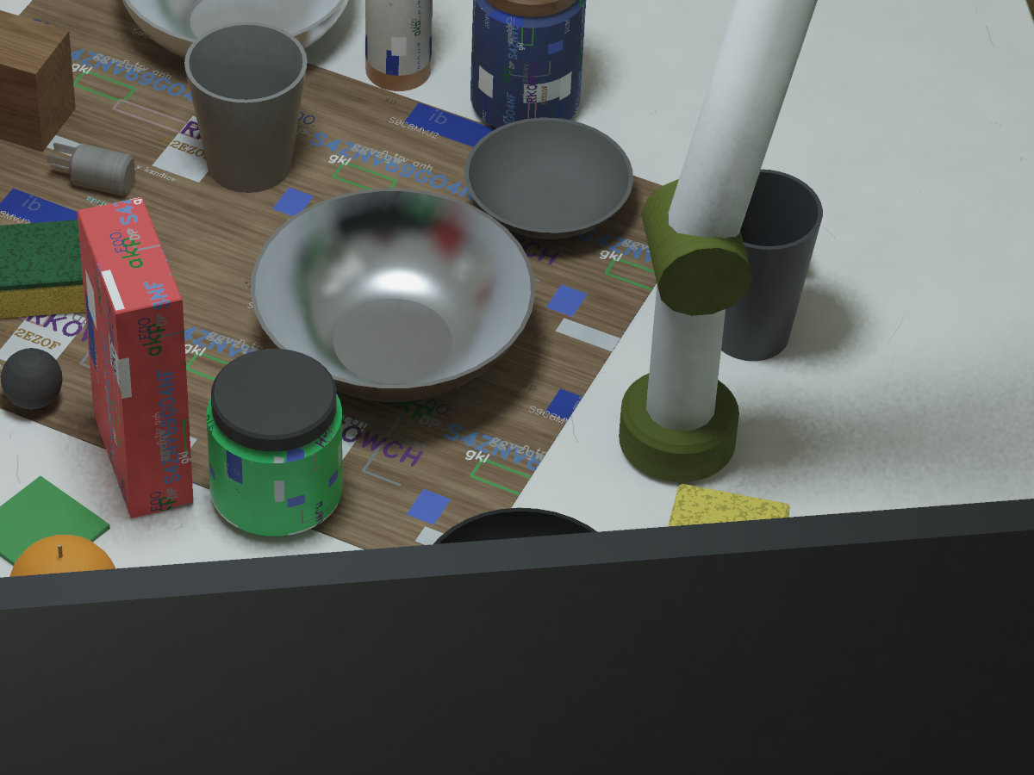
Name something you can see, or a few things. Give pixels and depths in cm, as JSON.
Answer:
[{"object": "jar", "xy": [275, 443], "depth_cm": 210.0}, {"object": "bowl", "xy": [394, 291], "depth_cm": 231.3}]

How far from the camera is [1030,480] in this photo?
7.287 feet

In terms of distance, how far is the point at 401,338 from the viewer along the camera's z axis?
7.492ft

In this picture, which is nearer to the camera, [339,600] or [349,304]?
[339,600]

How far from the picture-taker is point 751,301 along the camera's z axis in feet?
7.343

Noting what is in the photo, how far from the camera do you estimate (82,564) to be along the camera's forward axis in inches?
81.36

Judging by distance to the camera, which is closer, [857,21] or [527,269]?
[527,269]

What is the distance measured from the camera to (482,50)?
2.389 meters

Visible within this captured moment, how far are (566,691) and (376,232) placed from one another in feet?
2.192

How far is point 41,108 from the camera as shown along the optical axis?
2.379 m

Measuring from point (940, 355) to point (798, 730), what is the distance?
1.938 feet

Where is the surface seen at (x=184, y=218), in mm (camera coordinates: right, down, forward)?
(-229, -117, 2363)

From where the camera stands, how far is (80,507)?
2173 mm

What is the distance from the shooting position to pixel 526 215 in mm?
2369

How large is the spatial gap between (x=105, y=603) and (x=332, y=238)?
0.723 m

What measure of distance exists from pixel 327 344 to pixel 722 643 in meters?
0.642

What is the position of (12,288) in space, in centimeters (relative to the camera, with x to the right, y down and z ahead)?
(-33.4, -6.6, 226.9)
